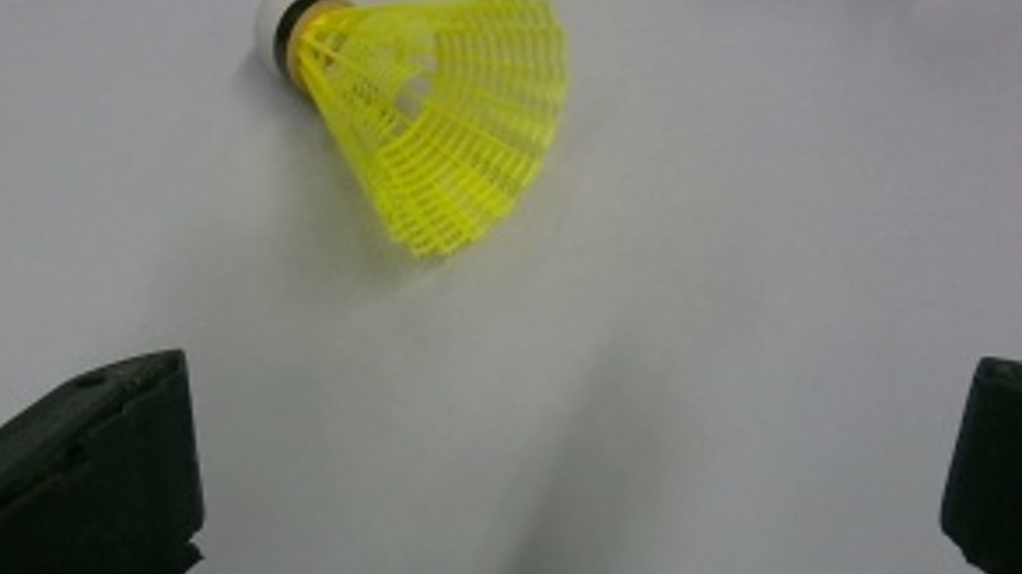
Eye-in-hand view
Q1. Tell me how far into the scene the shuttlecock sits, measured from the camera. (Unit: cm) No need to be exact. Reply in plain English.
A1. Roughly 21 centimeters.

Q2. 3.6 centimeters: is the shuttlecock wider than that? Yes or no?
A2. Yes.

